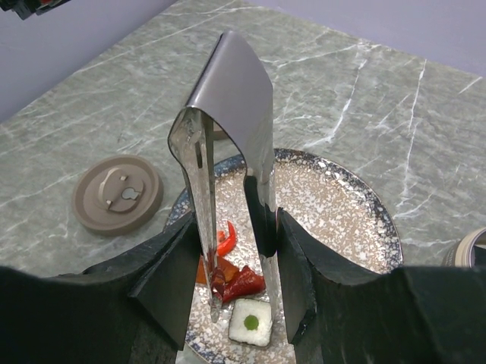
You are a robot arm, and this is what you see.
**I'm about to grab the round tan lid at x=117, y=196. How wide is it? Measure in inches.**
About 4.5 in

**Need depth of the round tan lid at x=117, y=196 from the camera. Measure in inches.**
About 15.2 in

